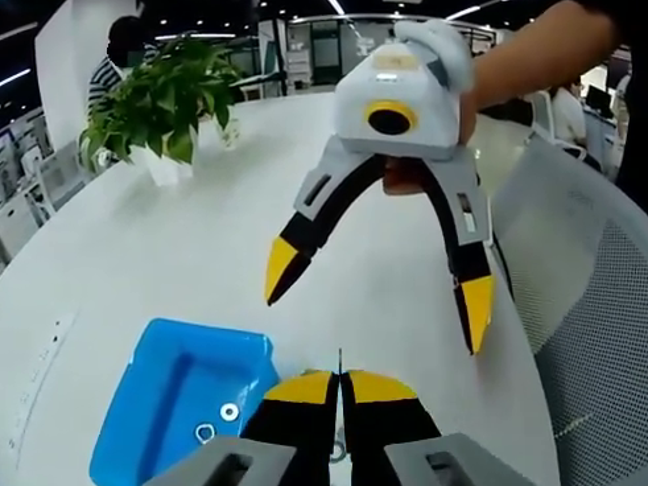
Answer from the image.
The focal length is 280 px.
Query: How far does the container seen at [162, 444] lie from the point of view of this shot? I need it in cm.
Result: 16.2 cm
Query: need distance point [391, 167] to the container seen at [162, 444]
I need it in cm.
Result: 29.6 cm
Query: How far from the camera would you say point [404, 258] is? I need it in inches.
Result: 13.0 in
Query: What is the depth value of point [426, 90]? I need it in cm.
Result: 11.5 cm
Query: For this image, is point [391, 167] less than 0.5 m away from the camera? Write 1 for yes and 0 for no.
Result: 1
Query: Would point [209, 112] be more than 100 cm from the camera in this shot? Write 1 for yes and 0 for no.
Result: 0
